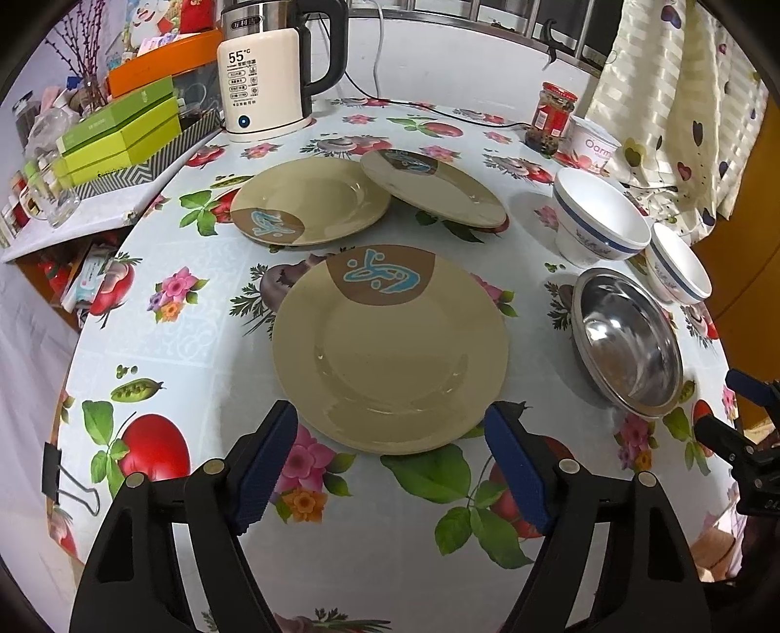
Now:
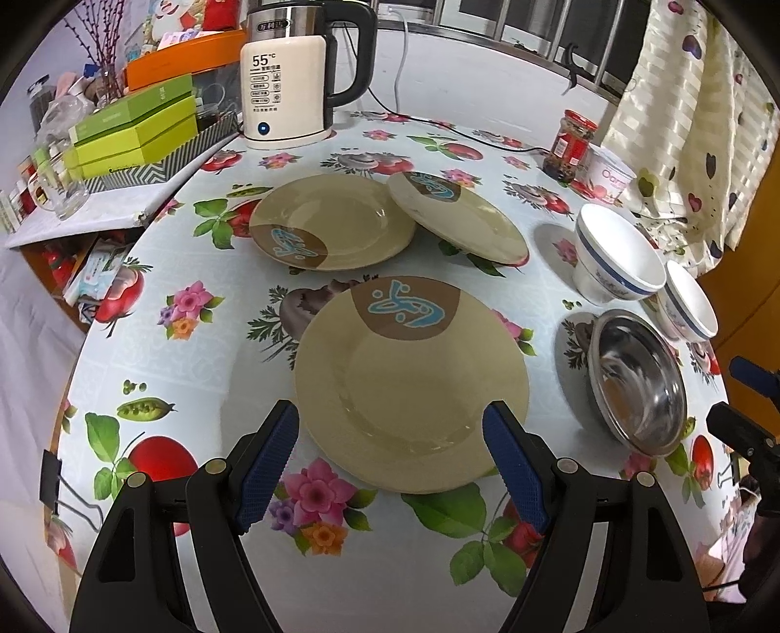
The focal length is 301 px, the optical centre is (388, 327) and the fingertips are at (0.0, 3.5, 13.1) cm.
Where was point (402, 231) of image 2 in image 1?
[377, 204]
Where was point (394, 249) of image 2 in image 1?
[369, 220]
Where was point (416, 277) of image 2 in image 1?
[390, 245]
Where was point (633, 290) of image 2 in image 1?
[616, 249]
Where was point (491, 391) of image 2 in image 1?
[472, 352]
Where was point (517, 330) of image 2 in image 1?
[497, 292]
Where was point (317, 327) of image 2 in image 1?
[293, 299]
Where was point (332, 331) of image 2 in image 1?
[308, 302]
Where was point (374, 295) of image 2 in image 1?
[349, 264]
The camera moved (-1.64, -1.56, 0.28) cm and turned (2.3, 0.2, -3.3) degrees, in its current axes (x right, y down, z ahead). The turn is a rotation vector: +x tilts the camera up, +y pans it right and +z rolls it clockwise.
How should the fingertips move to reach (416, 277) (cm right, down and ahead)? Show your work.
Same point in image 1: (390, 245)
Lens distortion: small
Without the rotation = (390, 245) rotated by (-2.3, -0.2, 3.3) degrees = (393, 258)
Shift in x = 393 - 416 = -23 px
Pixels from centre = 393 - 388 = 5 px
Depth = (focal length * move right - pixels from centre * move ahead) / shift = (301 * (-1.64) - 5 * 0.28) / (-23) = (-493.64 - 1.4) / (-23) = -495.04 / (-23) = 21.5 cm
Right of the camera = (x - centre x) * depth / focal length = (416 - 388) * 21.5 / 301 = 2.0 cm
Down from the camera = (y - centre y) * depth / focal length = (277 - 327) * 21.5 / 301 = -3.6 cm
From the fingertips = (right, down, depth) - fingertips = (2.0, -3.6, 21.5) - (0.0, 3.5, 13.1) = (2.0, -7.1, 8.4) cm
Between the fingers? no
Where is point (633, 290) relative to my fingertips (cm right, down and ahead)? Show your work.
Same point in image 1: (616, 249)
Lens distortion: too large to triangulate
Depth ≈ 19.3 cm
Right of the camera ≈ 21.0 cm
Down from the camera ≈ -3.2 cm
From the fingertips = (right, down, depth) - fingertips = (21.0, -3.2, 19.3) - (0.0, 3.5, 13.1) = (21.0, -6.7, 6.2) cm
Between the fingers? no
